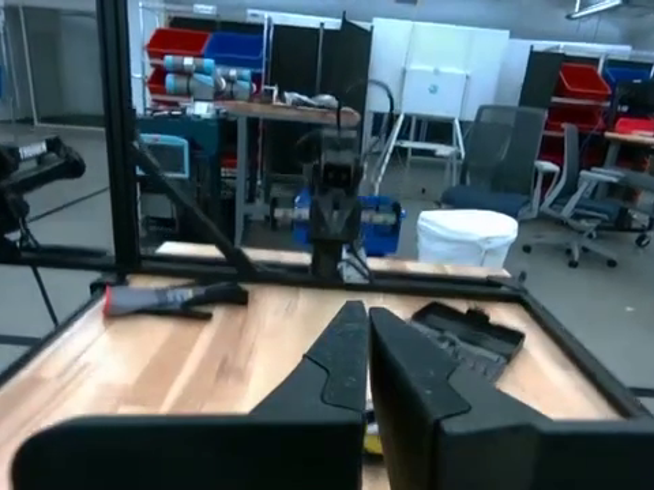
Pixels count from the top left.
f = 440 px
Is the point at (251, 51) further away from the camera than the point at (605, 392)? Write 1 for yes and 0 for no. Answer: 1
distance camera the point at (41, 402) Answer: Estimated at 0.473 m.
So how far away from us is the point at (191, 369) in this picture? Answer: Somewhere near 0.549 m.
depth of the point at (17, 342) Answer: Around 1.853 m.
depth from camera for the point at (218, 172) Answer: 2.631 m, roughly.
Depth to the point at (375, 270), please. Answer: Approximately 0.866 m.
Q: distance between the point at (251, 51) and the point at (218, 172)? Answer: approx 1.637 m
